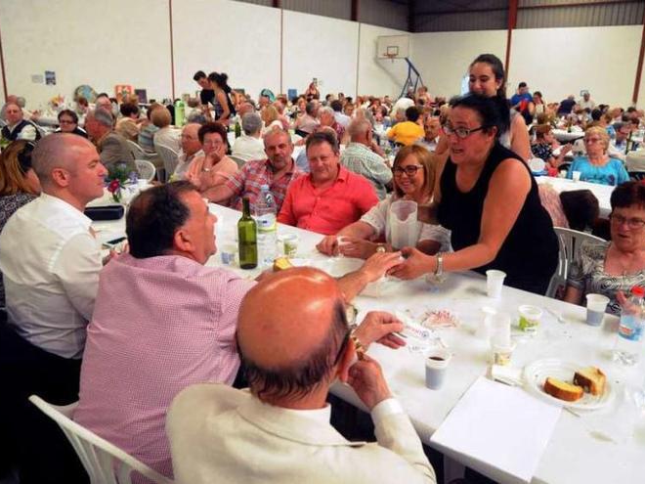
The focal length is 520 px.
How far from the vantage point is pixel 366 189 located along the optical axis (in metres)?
3.24

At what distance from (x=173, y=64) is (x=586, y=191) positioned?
11.3m

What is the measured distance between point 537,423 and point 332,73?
17373mm

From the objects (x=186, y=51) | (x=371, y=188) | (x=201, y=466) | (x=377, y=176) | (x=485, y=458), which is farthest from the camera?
(x=186, y=51)

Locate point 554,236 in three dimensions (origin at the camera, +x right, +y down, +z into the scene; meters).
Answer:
(0.97, -0.02, 2.25)

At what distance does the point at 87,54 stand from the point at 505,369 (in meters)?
11.8

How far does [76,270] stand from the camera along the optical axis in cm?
182

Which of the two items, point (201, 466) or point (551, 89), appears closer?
point (201, 466)

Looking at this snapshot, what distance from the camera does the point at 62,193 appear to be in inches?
81.5

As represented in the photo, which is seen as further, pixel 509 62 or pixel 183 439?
pixel 509 62

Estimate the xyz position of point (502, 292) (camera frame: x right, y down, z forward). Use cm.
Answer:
(70, 20, 207)

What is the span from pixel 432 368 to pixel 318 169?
76.1 inches

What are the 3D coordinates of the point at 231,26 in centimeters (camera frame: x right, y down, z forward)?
(-243, -571, 1368)

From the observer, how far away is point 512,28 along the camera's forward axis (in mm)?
17758

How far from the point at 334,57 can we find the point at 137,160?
43.3ft

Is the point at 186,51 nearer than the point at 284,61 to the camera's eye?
Yes

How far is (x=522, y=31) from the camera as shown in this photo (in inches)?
693

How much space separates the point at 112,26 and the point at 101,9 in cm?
41

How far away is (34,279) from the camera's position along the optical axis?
1.80m

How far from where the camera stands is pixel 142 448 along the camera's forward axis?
1251 mm

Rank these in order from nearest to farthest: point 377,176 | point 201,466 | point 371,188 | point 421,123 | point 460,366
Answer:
point 201,466, point 460,366, point 371,188, point 377,176, point 421,123

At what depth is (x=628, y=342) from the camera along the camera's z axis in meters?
1.69

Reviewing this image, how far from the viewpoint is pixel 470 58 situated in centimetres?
1863
